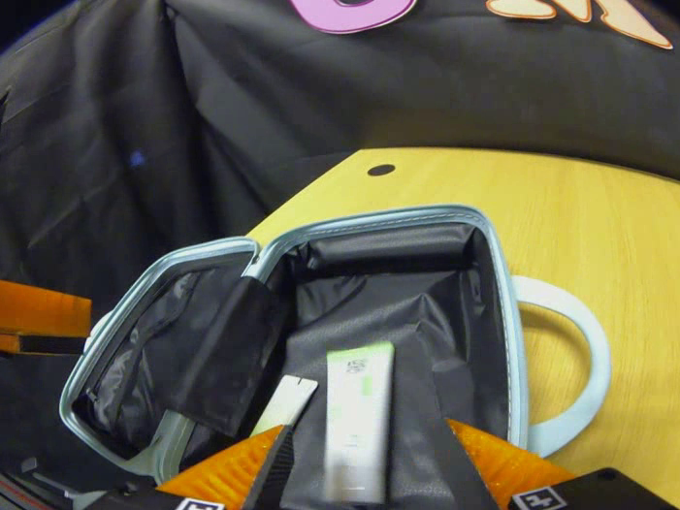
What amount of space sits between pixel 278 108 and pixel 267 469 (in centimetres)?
81.0

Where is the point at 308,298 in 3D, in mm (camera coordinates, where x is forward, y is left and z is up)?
(341, 35, -54)

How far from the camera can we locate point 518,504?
0.046m

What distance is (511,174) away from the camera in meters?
0.460

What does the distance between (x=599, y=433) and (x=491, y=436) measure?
0.451ft

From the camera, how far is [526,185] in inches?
16.46

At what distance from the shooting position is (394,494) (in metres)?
0.141

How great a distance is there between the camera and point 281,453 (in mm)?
102

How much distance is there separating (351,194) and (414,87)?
281 mm

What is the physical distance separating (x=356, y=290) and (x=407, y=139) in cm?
46.7

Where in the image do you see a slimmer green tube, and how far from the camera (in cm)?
[286, 404], 22.3 cm

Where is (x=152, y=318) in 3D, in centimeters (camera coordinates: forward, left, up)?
(35.5, 25.4, -8.6)

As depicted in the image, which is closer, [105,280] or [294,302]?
[294,302]

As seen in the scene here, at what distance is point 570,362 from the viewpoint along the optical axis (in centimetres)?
18.8

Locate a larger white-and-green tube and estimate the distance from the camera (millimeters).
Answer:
[360,420], 187 millimeters

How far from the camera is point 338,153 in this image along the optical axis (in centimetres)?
74.4

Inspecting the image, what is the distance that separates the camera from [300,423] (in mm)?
216

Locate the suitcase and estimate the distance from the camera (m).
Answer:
(482,230), 0.255 m

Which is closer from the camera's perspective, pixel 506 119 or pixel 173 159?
pixel 506 119

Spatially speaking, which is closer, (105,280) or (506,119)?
(506,119)
